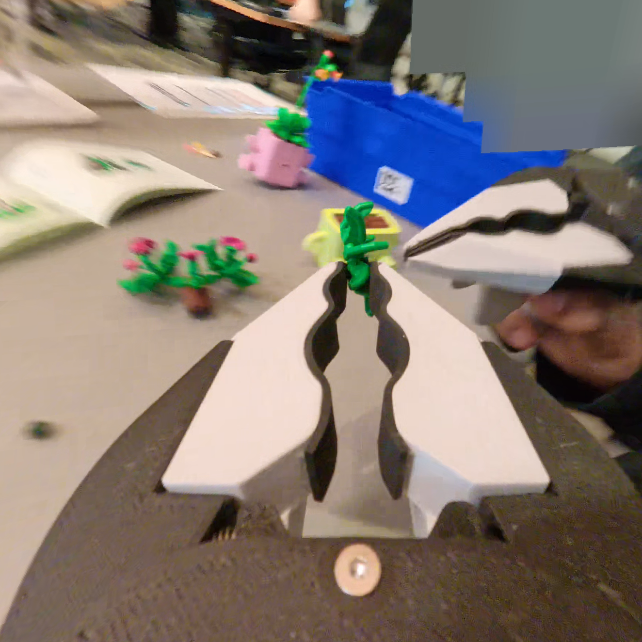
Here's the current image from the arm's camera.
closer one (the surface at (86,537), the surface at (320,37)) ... The surface at (86,537)
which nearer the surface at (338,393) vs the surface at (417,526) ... The surface at (417,526)
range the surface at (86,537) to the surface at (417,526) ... 153 mm
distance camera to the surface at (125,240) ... 306 mm
